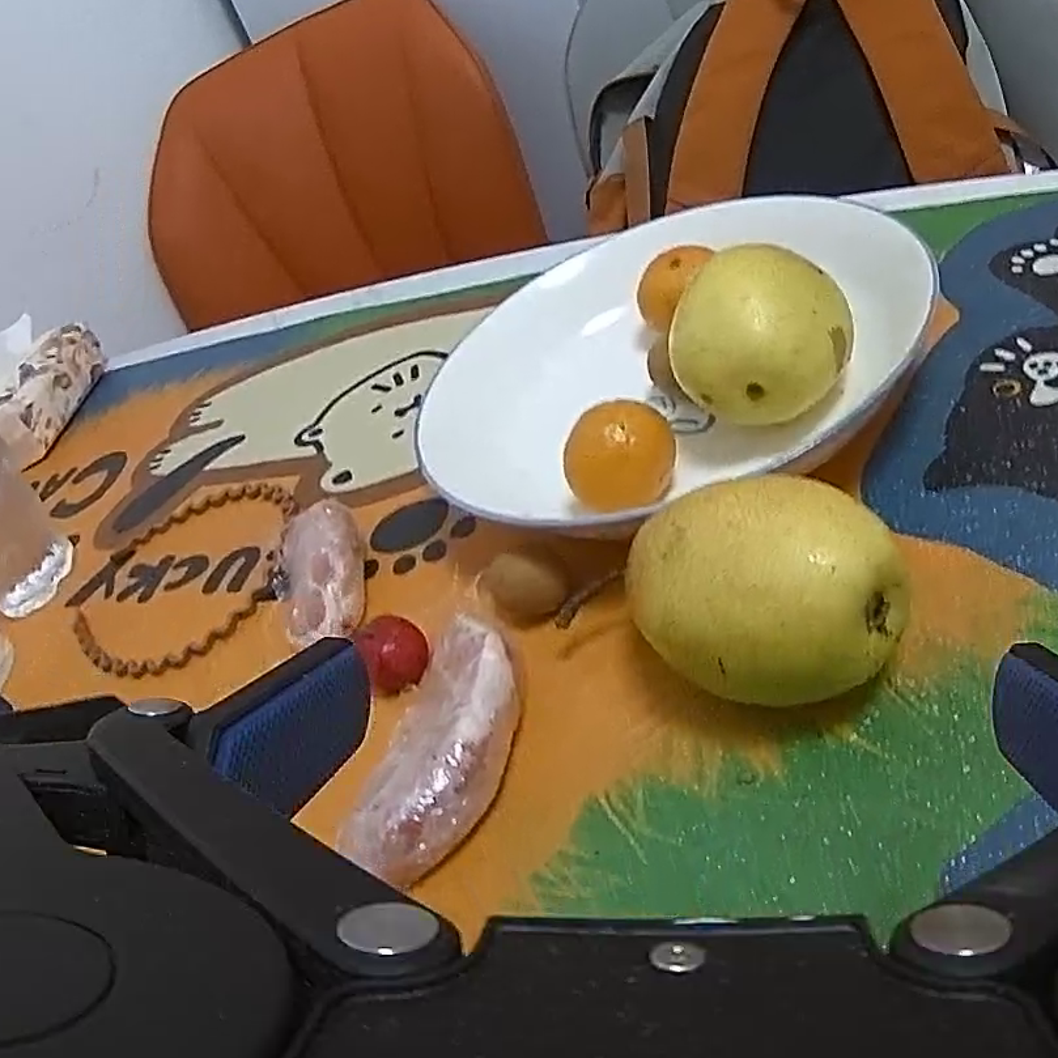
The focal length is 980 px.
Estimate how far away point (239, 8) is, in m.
1.181
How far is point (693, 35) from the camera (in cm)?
82.2
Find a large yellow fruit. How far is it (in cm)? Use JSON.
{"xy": [768, 591], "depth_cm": 23.2}
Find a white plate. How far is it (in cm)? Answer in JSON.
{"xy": [565, 344], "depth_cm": 44.1}
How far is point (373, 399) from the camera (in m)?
0.509
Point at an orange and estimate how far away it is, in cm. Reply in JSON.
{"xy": [623, 450], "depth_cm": 32.6}
